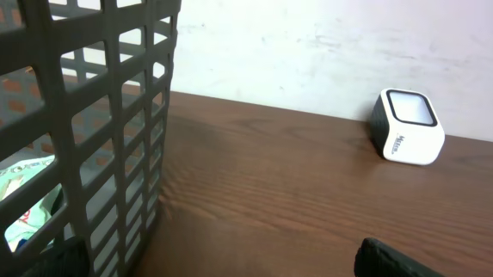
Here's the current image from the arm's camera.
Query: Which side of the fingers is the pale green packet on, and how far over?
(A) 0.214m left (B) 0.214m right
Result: A
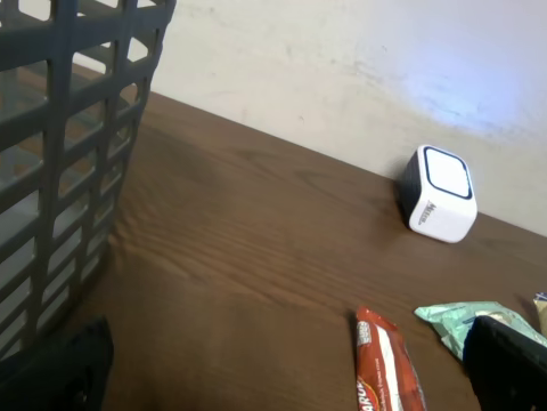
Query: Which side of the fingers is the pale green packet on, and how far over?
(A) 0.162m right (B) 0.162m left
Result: A
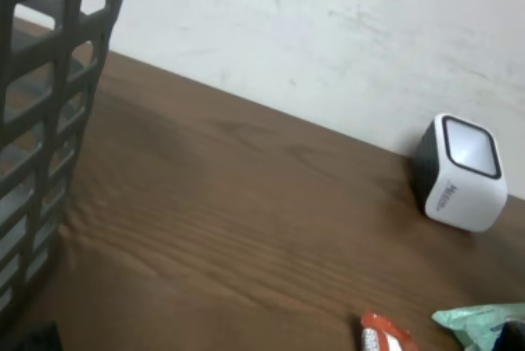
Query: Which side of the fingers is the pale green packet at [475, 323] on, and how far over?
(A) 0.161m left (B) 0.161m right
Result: B
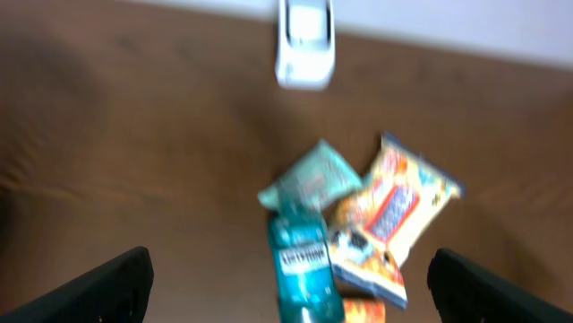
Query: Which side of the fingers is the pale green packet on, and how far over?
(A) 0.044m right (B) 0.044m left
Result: A
